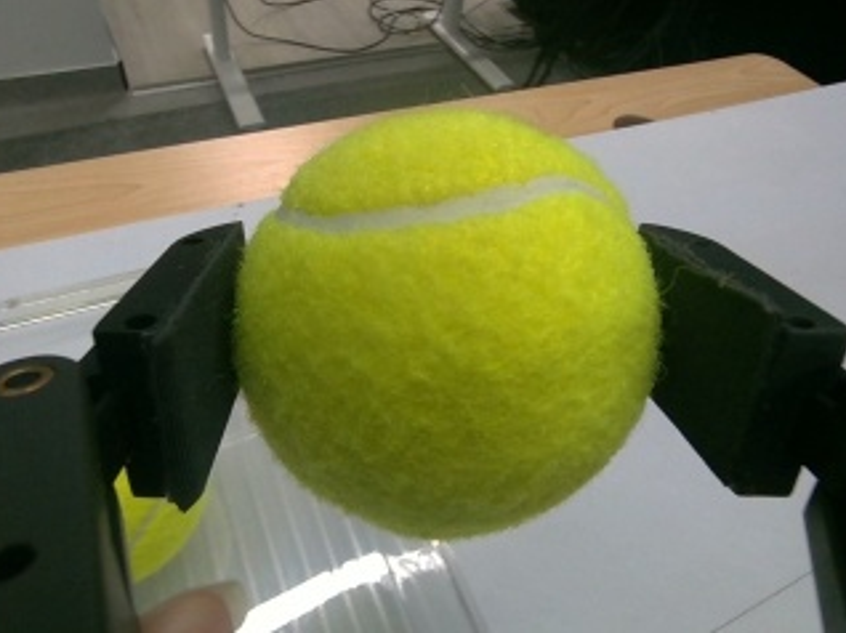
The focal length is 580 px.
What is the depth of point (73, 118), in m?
1.540
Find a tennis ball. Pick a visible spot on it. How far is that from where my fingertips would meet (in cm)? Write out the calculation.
Where the fingertips would meet: at (427, 289), depth ≈ 10.8 cm
Tennis ball: at (445, 331), depth ≈ 7.5 cm
Forward = object depth − fingertip depth = 7.5 − 10.8 = -3.3 cm
Right of the fingertips ≈ 0.1 cm
Down from the fingertips ≈ 0.7 cm
Straight-line distance = √(forward² + right² + down²) = √((-3.3)² + 0.1² + 0.7²) = 3.4 cm
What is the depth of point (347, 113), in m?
1.704
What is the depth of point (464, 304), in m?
0.075
